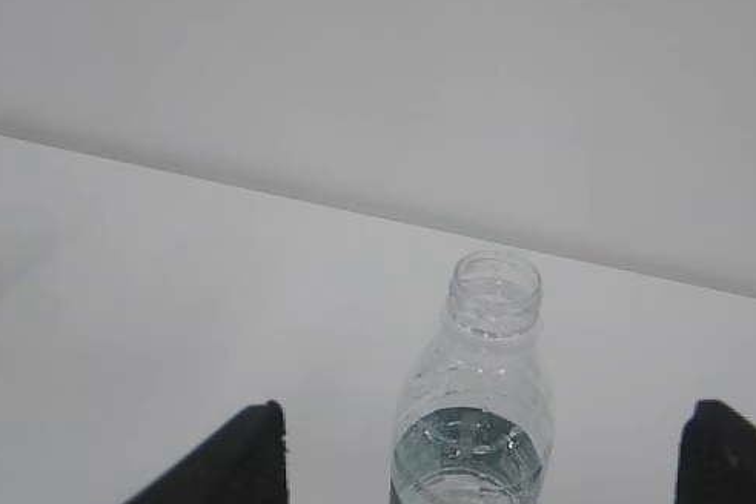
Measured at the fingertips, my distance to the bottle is 146 millimetres.
